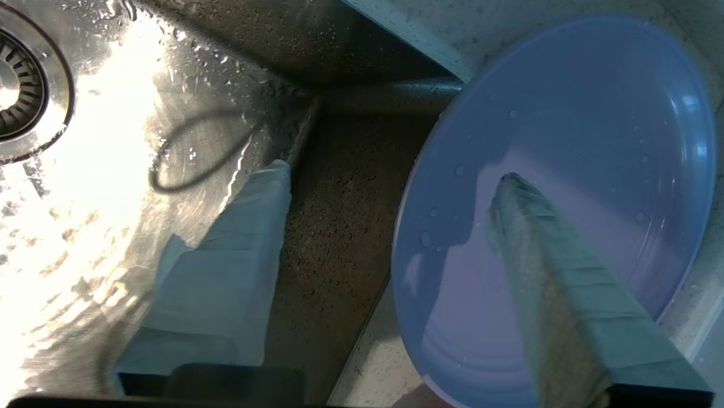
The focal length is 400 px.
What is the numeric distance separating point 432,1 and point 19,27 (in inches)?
12.51

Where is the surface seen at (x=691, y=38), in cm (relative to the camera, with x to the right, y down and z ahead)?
(18.3, -9.2, 22.4)

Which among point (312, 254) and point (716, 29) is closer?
point (716, 29)

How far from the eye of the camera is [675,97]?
0.200 meters

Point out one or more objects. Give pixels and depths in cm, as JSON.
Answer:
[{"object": "lilac plate", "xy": [576, 135], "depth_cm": 18.9}]

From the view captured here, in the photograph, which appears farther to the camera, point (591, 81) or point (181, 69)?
point (181, 69)

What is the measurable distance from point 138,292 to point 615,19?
415 mm

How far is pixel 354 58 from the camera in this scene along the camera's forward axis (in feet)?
0.830

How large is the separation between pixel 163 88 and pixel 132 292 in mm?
192

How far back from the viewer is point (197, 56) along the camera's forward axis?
0.343 metres

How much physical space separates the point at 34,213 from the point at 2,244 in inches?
1.44

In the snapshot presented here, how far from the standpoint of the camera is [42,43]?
0.301 metres

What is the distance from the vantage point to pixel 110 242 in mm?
357

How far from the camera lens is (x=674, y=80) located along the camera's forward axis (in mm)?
195

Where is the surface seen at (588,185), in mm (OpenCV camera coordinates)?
(113, -9, 201)

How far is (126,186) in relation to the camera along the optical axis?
350mm

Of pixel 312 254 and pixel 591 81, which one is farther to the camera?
pixel 312 254

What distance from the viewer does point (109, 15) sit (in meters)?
0.312
